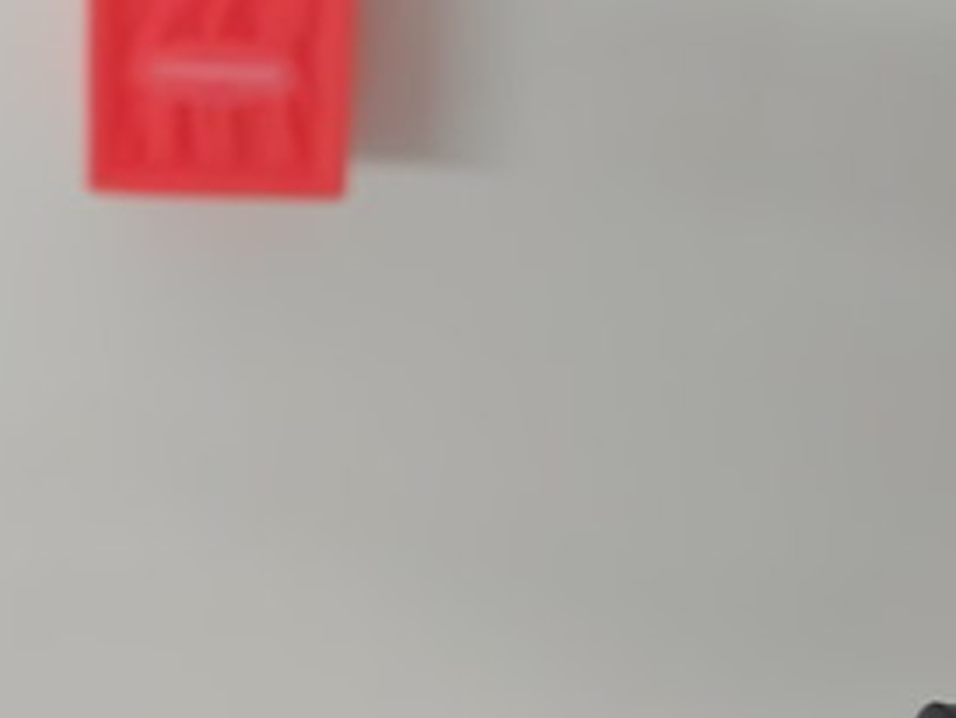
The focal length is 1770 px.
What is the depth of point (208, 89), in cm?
35.9
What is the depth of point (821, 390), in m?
0.43
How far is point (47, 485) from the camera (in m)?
0.44
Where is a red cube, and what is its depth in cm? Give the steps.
Position in the image: (222, 8)
Endpoints: (93, 52), (352, 58)
Apparent span = √((352 - 93)² + (58 - 52)²) = 259 px
Physical span ≈ 5.2 cm
Distance from the camera = focal length · physical span / apparent span = 1770 · 5.2 / 259 = 35.5 cm
